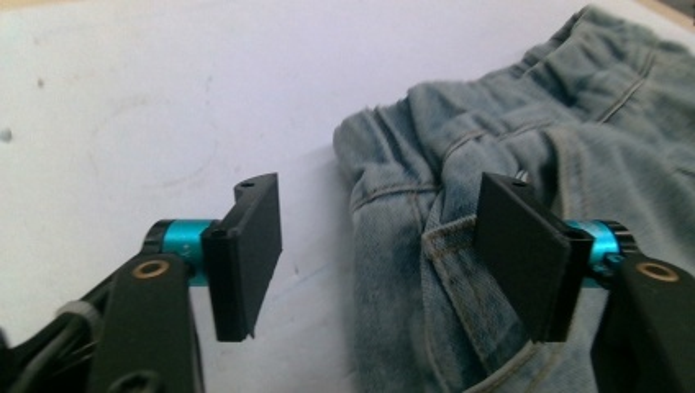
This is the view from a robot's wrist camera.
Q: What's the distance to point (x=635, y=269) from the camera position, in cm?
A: About 6cm.
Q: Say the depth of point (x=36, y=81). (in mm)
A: About 158mm.
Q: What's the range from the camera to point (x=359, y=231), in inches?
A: Roughly 4in.
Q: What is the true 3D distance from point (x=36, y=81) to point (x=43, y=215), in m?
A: approx 0.08m
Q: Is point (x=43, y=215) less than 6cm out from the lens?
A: no
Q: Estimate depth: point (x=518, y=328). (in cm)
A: I'd estimate 9cm.
